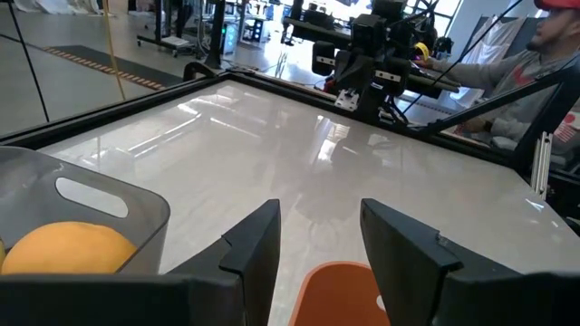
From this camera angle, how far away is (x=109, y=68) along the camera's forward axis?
3.21 m

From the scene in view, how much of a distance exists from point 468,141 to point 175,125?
693 mm

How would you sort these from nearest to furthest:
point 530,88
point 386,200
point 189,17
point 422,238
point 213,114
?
point 422,238, point 386,200, point 213,114, point 530,88, point 189,17

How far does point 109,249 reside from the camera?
0.19 meters

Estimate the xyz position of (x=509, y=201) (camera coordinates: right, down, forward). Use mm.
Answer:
(395, 64, 528)

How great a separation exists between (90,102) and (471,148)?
275.3 centimetres

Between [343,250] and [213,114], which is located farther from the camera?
[213,114]

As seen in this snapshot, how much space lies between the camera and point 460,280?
0.05m

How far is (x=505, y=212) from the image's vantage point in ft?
1.59

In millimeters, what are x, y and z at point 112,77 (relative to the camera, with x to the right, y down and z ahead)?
(-1886, -933, 3055)

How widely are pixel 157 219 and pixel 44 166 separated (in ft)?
0.32

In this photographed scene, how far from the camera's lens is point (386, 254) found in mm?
84

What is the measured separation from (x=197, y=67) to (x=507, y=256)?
0.72 m

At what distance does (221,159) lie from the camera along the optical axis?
0.42 m

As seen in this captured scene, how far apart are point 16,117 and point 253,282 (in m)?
2.82

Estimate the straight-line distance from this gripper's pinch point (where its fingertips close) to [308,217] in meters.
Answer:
0.25

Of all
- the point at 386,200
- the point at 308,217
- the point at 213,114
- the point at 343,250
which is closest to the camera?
the point at 343,250

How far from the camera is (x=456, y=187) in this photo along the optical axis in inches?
20.67

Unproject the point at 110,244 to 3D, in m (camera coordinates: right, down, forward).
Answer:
(-0.121, 0.052, 0.194)

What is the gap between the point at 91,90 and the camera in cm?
265.4

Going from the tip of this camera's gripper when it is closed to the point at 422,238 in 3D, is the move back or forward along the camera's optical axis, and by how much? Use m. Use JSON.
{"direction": "back", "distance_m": 0.037}

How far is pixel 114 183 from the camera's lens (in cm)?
20.4

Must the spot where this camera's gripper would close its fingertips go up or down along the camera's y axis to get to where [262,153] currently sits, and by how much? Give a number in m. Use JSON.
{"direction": "up", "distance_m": 0.039}

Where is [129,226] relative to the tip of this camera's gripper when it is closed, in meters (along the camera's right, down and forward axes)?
(-0.131, 0.026, 0.105)

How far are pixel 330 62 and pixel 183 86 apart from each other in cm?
31.0

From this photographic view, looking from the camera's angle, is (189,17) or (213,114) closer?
(213,114)
